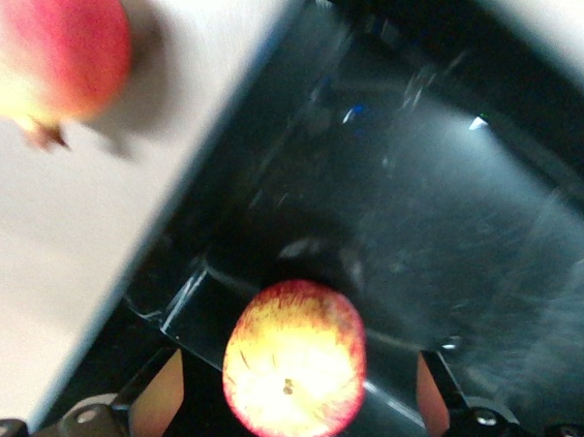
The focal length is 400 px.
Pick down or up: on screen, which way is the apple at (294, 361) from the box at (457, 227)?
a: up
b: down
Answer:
b: down
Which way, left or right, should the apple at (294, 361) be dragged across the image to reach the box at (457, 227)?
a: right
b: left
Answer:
a: right
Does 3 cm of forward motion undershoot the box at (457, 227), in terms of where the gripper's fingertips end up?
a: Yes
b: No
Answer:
a: Yes
